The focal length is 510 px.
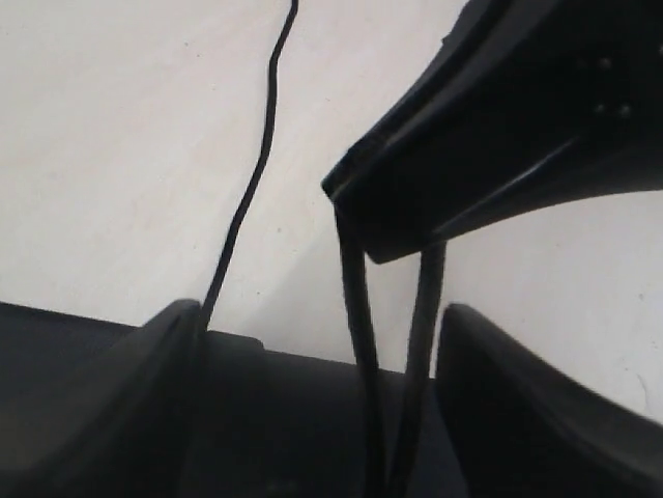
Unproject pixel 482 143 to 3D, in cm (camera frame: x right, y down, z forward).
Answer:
(2.9, -1.6, 9.7)

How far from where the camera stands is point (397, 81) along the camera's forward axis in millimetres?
518

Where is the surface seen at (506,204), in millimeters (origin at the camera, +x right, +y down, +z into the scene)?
(35, -4, 101)

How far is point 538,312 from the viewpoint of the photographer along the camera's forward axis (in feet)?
1.350

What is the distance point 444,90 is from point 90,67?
1.121 feet

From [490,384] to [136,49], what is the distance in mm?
391

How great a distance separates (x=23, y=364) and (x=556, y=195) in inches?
7.83

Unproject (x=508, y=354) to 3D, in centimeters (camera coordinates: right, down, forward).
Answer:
(3.2, 2.3, 9.1)

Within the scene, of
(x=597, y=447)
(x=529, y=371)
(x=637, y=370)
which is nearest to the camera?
(x=597, y=447)

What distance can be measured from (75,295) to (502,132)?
0.254 m

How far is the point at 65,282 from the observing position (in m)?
0.278

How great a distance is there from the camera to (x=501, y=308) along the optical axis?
39.8 centimetres

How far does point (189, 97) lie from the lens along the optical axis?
0.392 metres

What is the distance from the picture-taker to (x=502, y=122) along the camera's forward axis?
0.095 metres

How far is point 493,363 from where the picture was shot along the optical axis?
3.49 inches

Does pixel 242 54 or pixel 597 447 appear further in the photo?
pixel 242 54

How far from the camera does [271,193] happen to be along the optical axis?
0.370 m

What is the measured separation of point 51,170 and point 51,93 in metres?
0.064

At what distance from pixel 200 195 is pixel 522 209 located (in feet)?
0.901

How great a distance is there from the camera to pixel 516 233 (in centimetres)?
45.7

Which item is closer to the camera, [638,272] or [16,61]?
[16,61]

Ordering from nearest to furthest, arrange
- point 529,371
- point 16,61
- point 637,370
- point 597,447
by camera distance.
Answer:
1. point 597,447
2. point 529,371
3. point 16,61
4. point 637,370
